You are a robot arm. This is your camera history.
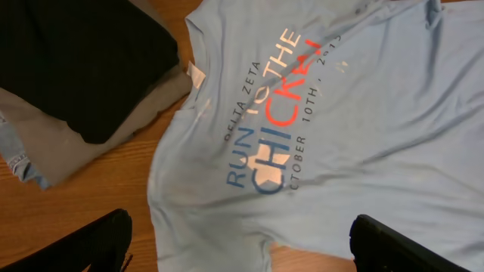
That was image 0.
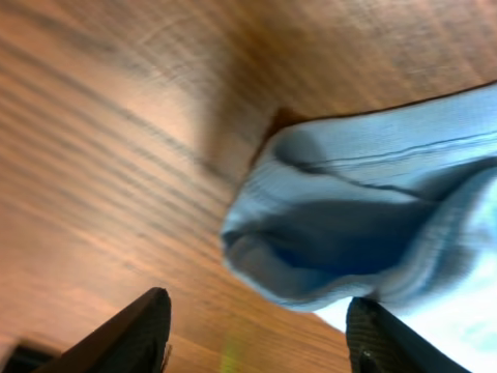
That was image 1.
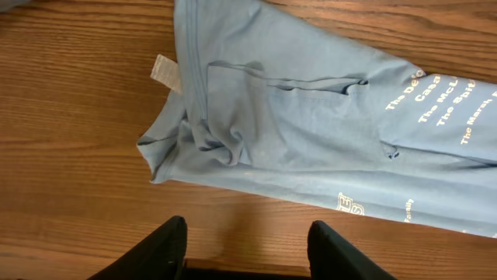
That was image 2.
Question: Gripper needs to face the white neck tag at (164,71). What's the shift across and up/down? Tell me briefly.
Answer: Move the gripper 0.088 meters left and 0.022 meters up.

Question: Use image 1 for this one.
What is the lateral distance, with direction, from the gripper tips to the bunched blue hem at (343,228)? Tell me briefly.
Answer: About 0.028 meters right, I think.

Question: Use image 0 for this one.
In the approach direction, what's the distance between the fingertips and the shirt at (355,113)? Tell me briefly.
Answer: Something like 0.336 meters.

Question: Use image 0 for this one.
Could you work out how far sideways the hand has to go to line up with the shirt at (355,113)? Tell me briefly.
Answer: For the shirt at (355,113): 0.199 meters right.

